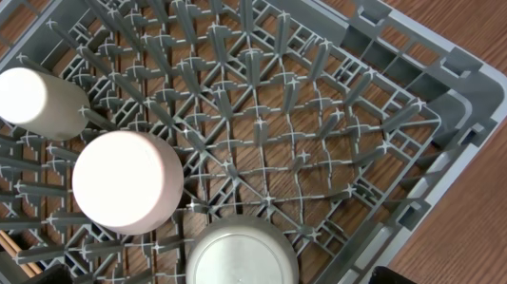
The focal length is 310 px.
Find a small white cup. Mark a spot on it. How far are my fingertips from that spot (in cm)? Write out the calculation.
Where the fingertips would meet: at (218, 282), depth ~ 9.5 cm
Small white cup: at (38, 101), depth ~ 30.6 cm
Ahead = object depth - fingertip depth = 30.6 - 9.5 = 21.1 cm
Right of the fingertips ~ -18.0 cm
Down from the fingertips ~ -10.3 cm
Distance = sqrt(ahead**2 + right**2 + down**2) = sqrt(21.1**2 + (-18.0)**2 + (-10.3)**2) = 29.6 cm
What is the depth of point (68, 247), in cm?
38.4
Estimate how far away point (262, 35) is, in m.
0.398
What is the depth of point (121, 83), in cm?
35.3
